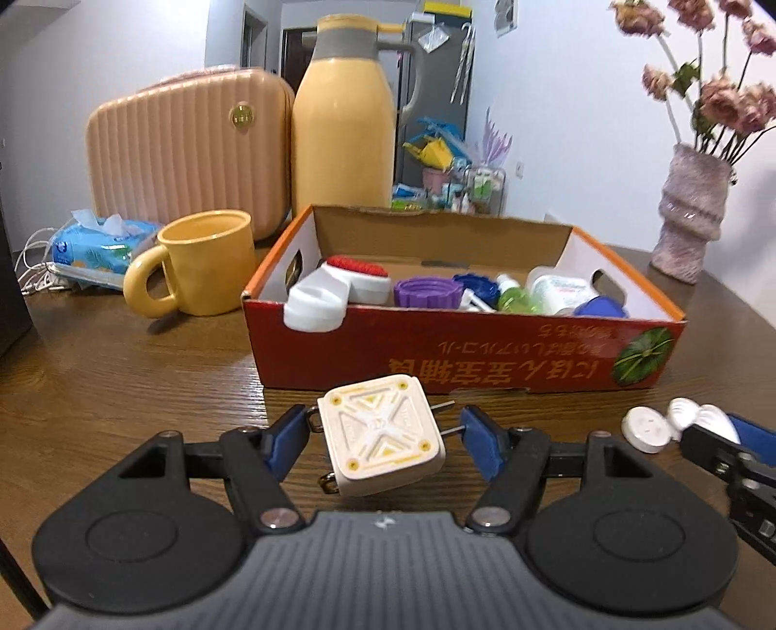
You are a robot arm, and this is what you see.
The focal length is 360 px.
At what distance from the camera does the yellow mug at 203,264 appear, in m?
0.289 metres
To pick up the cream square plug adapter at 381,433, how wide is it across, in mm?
41 millimetres
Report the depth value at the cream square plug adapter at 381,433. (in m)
0.126 metres
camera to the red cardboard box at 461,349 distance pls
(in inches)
8.7 inches
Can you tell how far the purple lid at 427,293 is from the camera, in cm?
27.2 centimetres
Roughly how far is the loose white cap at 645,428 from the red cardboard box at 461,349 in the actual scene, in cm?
15.4 centimetres
